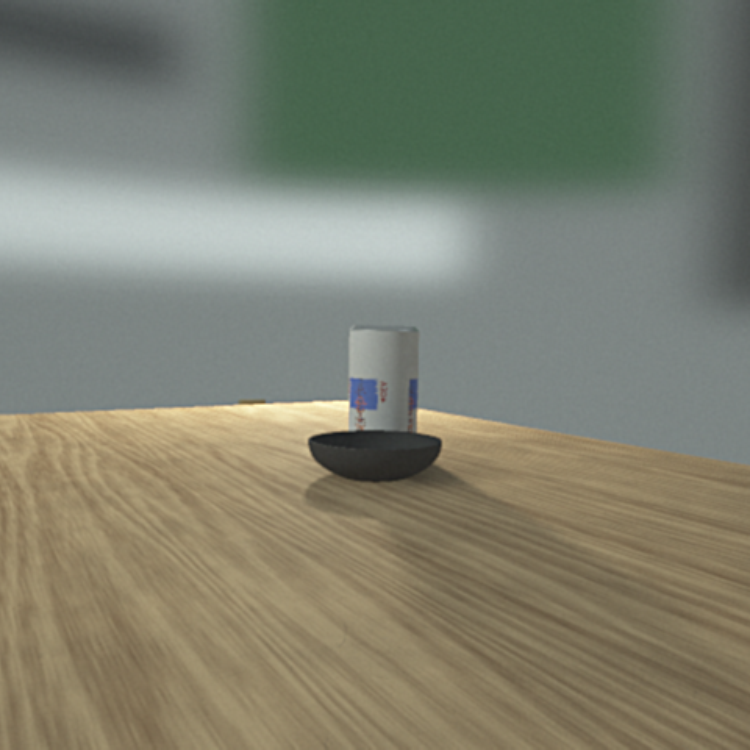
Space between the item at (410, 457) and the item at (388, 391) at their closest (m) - 0.018m
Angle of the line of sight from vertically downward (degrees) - 87 deg
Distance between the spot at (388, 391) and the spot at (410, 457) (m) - 0.125m
